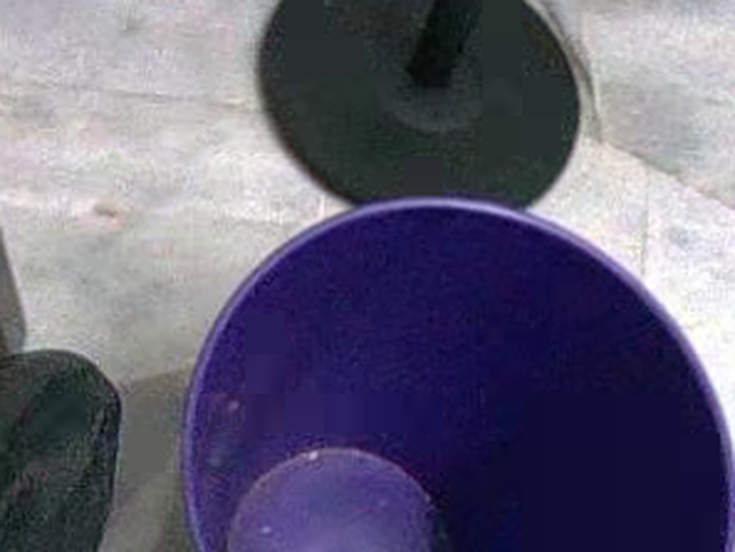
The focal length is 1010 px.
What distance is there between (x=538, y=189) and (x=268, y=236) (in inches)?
9.43

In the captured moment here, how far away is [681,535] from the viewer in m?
0.501

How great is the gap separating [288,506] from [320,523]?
0.027 meters

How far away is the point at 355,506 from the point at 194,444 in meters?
0.323

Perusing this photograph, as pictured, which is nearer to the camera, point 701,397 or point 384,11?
point 701,397

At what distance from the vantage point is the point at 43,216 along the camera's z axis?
78.5cm

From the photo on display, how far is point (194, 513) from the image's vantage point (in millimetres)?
417

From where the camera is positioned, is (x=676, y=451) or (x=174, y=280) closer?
(x=676, y=451)

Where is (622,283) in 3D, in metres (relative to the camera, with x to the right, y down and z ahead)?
(0.129, 0.004, 0.512)

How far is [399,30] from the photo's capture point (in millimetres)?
904

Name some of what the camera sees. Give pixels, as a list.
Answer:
- bin [563, 503]

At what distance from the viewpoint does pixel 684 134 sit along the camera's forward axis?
0.964 meters

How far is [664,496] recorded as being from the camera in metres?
0.520

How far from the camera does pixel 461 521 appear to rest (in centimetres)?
72.3

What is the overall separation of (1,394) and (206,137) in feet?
2.547

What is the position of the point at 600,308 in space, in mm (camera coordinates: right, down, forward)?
(122, 18, 531)

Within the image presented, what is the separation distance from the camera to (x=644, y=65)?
3.230 ft

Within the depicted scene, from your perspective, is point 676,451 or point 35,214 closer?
point 676,451
